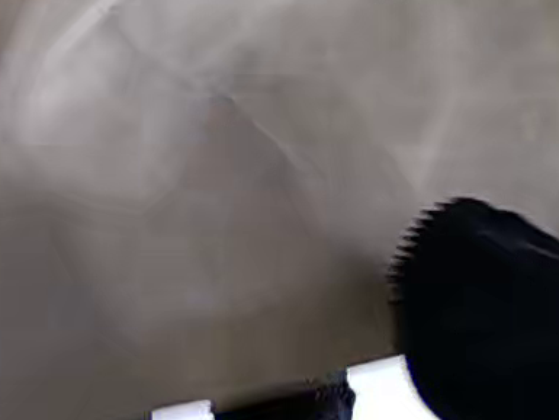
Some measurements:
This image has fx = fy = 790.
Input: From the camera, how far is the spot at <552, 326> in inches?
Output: 2.9 inches
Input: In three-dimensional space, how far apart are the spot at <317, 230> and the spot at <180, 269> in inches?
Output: 0.8 inches
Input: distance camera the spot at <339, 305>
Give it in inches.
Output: 4.3 inches
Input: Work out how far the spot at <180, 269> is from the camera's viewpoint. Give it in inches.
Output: 3.9 inches
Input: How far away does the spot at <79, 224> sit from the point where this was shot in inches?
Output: 3.7 inches
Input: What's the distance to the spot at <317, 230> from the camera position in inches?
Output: 4.4 inches
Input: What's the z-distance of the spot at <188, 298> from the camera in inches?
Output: 3.9 inches
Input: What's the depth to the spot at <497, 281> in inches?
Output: 3.2 inches
